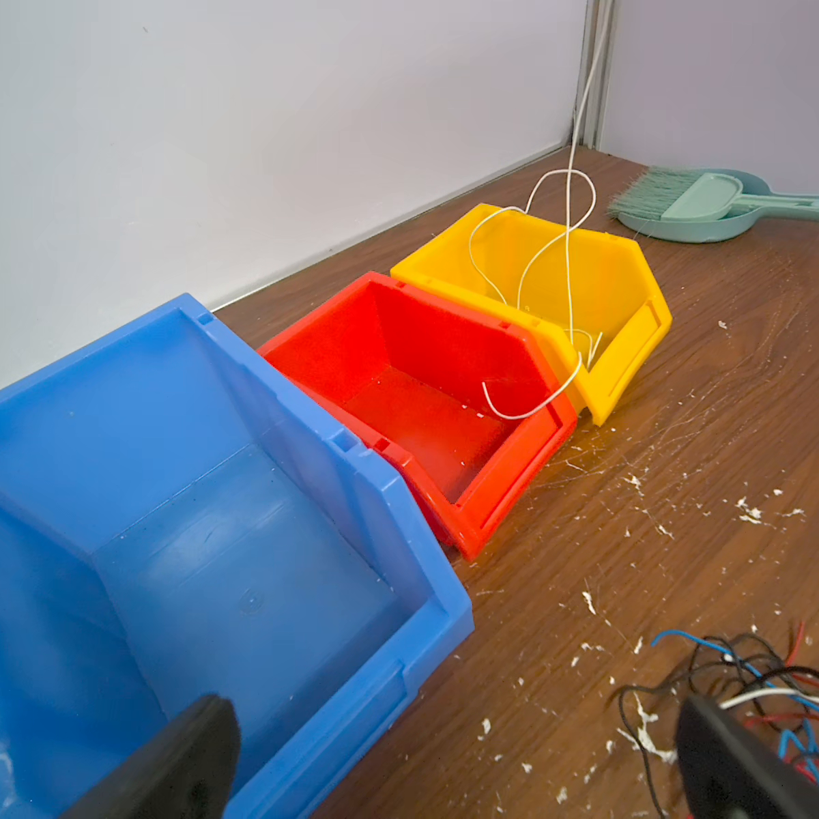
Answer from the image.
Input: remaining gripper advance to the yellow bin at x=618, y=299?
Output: around 31.0cm
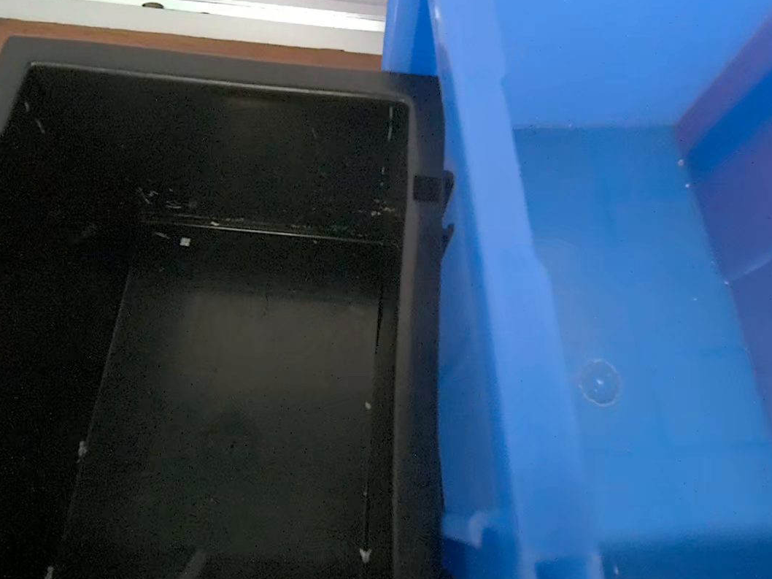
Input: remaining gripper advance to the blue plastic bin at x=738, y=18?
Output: around 14.8cm
